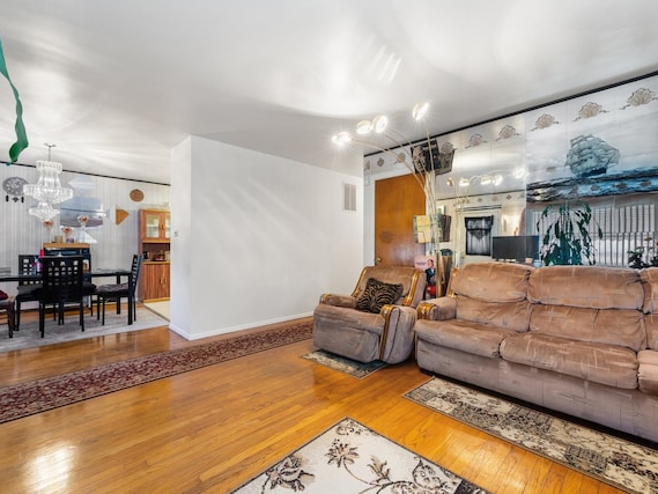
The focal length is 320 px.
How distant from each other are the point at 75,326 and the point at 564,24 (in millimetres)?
6020

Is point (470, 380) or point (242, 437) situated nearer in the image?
point (242, 437)

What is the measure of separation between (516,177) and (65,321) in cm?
621

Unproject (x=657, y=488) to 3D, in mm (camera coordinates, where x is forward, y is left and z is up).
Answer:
(1618, -1605, -1183)

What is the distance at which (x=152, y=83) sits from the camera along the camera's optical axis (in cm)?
277

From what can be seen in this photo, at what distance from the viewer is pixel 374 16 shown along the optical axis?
201 centimetres

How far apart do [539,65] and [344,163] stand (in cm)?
306

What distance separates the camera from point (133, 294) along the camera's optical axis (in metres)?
4.66

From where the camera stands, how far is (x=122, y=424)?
6.88 ft

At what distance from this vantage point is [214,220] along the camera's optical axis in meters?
4.13

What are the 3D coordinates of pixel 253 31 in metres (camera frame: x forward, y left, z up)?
(2.15, 0.50, 1.44)

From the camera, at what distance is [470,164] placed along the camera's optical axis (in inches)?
143

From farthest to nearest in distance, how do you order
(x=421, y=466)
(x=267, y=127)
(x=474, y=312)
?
(x=267, y=127) → (x=474, y=312) → (x=421, y=466)

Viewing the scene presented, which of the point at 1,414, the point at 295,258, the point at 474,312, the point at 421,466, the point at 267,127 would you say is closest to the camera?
the point at 421,466

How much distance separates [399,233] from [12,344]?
475 centimetres

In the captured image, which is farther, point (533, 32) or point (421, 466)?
point (533, 32)

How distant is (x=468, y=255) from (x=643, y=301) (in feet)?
4.77

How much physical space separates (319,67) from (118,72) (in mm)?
1641

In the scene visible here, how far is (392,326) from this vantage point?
10.0 feet

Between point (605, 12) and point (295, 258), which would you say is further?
point (295, 258)

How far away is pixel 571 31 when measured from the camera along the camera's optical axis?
218 centimetres

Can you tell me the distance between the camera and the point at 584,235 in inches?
116

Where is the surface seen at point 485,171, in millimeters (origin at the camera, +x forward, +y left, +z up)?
(3524, -1681, 810)
